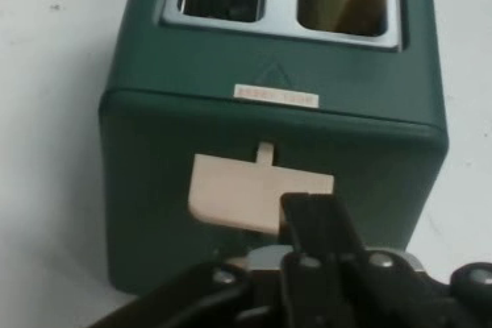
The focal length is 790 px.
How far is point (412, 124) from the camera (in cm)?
28.0
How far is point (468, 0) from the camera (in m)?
0.556
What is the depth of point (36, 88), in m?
0.492
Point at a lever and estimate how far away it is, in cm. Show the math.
Pixel: (258, 189)
Endpoints: (254, 230), (269, 143)
Size in pixels = √((269 - 254)² + (230 - 143)²) = 88 px
True size ≈ 3.2 cm
Depth = focal length × true size / size in pixels = 790 × 3.2 / 88 = 28.7 cm
